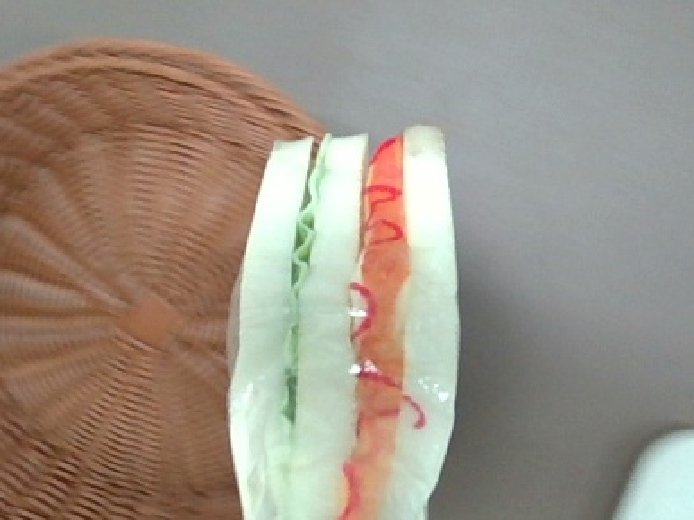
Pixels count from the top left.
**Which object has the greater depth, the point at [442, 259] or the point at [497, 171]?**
The point at [497, 171]

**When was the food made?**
Can't tell from the photo.

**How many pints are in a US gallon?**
8 pints

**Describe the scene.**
A sandwich in clear wrapping, with green and orange-red layers between pale slices, is seen close up. Behind it are a round brown woven basket on the left and a plain grey surface. Part of a white object with a rounded corner shows at the lower right.

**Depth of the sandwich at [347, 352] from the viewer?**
147 mm

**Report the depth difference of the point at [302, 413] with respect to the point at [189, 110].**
-234 mm

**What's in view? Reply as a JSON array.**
["wrapped sandwich", "round woven basket", "grey surface", "white object with a rounded corner"]

